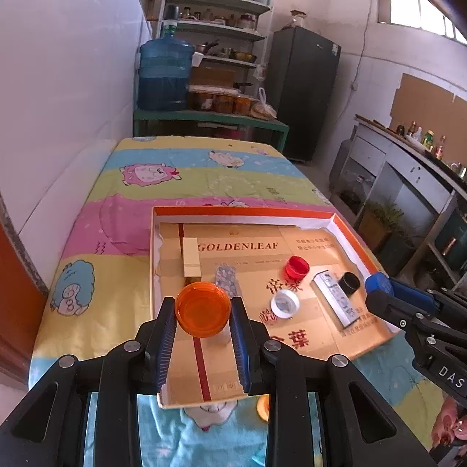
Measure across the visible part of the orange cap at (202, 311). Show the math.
True span ≈ 3.1 cm
Edges: (202, 281), (202, 337)
Span in the image = 337 − 281 = 56 px
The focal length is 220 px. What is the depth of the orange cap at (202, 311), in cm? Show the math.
Distance from the camera = focal length × true span / span in the image = 220 × 3.1 / 56 = 12.2 cm
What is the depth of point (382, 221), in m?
1.04
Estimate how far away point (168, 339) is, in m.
0.09
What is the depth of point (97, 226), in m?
0.29
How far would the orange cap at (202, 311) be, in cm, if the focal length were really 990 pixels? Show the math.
Distance from the camera = focal length × true span / span in the image = 990 × 3.1 / 56 = 54.8 cm
